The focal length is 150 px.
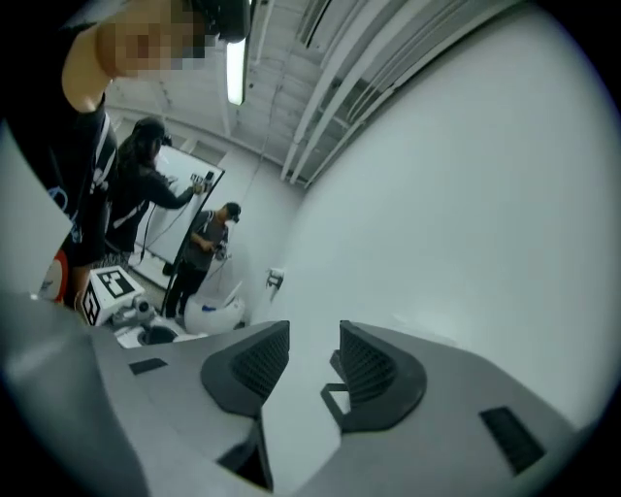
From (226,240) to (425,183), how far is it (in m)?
1.82

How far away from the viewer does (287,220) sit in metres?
2.25

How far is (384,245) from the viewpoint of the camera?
0.37 meters

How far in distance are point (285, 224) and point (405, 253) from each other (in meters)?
2.04

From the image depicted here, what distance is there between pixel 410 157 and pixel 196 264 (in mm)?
1818

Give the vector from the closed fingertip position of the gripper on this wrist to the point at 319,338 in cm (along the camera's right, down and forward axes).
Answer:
(3.7, 23.8, 31.2)

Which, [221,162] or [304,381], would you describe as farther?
[221,162]

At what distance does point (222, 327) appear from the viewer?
114.8 cm

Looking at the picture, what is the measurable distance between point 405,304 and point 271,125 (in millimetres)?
2486

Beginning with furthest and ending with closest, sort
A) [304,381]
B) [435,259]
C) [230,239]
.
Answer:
[230,239] → [304,381] → [435,259]

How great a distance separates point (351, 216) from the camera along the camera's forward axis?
24.12 inches

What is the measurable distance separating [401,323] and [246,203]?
231.9cm

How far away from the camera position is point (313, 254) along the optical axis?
81.5cm

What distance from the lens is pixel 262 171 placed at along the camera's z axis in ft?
7.48

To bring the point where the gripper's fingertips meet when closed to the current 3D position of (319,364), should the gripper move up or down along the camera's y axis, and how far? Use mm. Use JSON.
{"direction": "down", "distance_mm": 287}

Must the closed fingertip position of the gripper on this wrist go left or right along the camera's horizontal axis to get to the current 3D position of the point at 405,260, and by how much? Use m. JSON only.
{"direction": "right", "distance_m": 0.217}

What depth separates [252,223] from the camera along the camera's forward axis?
206.1 centimetres

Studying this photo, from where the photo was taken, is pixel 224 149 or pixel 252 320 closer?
pixel 252 320

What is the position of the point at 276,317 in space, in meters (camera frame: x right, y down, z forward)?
(-0.225, 0.472, 0.895)

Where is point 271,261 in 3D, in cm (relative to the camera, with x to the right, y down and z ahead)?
(-55.3, 21.8, 202.5)

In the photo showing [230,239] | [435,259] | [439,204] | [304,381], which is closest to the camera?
[435,259]

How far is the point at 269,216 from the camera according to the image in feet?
7.11

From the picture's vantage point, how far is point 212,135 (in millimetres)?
1962

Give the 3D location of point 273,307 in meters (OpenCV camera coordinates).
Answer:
(-0.290, 0.477, 1.077)

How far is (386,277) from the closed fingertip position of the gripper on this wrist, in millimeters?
282

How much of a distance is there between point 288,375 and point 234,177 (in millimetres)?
2547

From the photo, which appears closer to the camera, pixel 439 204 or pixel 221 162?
pixel 439 204
